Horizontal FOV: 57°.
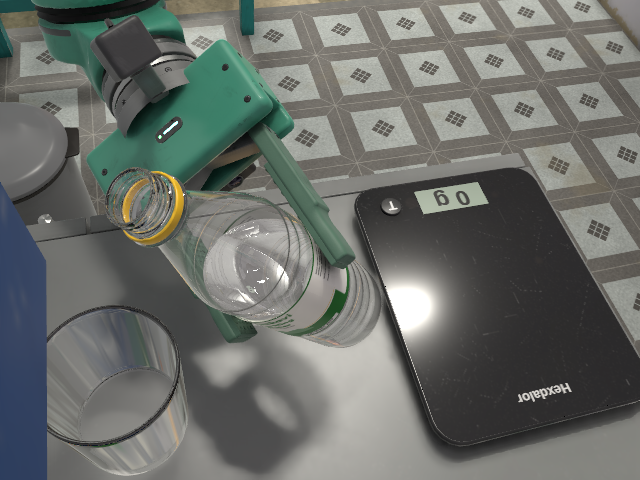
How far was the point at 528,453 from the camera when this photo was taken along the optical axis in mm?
402

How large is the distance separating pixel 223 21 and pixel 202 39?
0.372ft

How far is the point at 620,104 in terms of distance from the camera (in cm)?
183.2

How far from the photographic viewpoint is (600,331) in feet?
1.441

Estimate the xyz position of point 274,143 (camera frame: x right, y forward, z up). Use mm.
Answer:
(-25, 323, 53)

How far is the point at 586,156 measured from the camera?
1.692 m

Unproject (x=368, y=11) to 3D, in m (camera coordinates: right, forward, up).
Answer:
(0.166, 1.995, 0.781)

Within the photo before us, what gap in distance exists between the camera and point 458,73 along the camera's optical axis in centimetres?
185.2

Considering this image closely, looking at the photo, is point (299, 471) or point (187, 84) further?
point (299, 471)

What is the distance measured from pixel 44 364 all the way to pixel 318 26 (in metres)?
1.982

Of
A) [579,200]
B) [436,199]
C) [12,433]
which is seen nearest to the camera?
[12,433]

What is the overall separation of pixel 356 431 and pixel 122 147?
0.240 m

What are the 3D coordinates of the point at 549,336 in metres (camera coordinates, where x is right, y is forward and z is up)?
(0.170, 0.433, -0.072)

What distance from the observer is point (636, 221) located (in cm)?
157.1

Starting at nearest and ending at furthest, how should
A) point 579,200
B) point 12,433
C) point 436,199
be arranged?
point 12,433 → point 436,199 → point 579,200

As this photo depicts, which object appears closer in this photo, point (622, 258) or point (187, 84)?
point (187, 84)

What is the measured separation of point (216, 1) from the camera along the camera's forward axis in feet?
6.423

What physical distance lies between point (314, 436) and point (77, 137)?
90.8 cm

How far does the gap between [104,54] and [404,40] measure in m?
1.790

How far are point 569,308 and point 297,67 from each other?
1501 millimetres

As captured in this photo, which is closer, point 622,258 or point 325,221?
point 325,221

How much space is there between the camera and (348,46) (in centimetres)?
188.2

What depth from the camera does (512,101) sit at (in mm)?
1799
